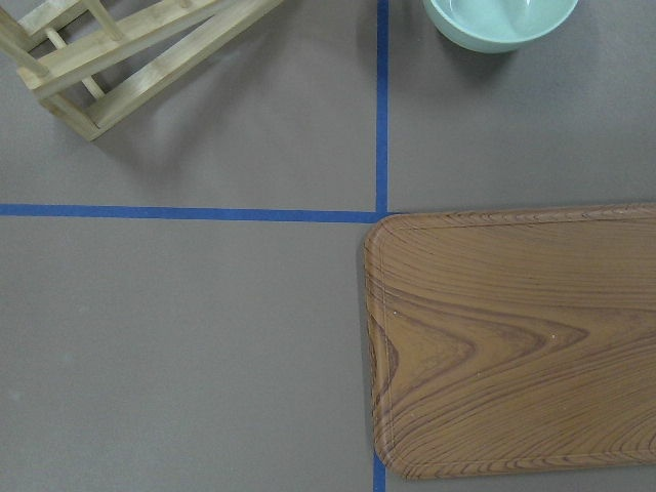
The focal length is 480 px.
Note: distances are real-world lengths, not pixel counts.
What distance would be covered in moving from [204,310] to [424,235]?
19.9cm

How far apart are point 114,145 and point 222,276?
153 mm

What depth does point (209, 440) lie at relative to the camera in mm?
398

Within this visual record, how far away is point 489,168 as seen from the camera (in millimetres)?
426

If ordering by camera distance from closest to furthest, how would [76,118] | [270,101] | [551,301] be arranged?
1. [76,118]
2. [551,301]
3. [270,101]

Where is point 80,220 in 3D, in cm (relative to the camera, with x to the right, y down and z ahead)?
(-21.7, -2.4, 41.6)

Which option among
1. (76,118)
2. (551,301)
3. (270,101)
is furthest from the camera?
(270,101)

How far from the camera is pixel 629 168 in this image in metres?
0.427

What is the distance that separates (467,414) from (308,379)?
13.5 centimetres

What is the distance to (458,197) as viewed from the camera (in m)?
0.423

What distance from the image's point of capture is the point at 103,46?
1.120 ft

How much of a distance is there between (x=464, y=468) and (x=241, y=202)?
292 mm

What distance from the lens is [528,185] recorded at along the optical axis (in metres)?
0.425

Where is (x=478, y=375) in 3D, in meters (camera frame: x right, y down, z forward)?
(0.124, 0.106, 0.397)

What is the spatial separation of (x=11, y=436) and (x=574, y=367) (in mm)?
474

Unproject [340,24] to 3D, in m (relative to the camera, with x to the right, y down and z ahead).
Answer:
(0.011, -0.207, 0.439)

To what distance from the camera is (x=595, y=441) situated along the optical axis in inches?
15.47

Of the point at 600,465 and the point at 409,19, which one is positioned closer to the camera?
the point at 600,465

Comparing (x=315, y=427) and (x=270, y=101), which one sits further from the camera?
(x=270, y=101)

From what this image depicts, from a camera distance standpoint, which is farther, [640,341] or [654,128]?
[654,128]

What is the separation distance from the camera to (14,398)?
399 mm

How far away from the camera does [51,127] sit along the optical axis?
0.425 m

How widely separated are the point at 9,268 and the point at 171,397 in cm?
18.0
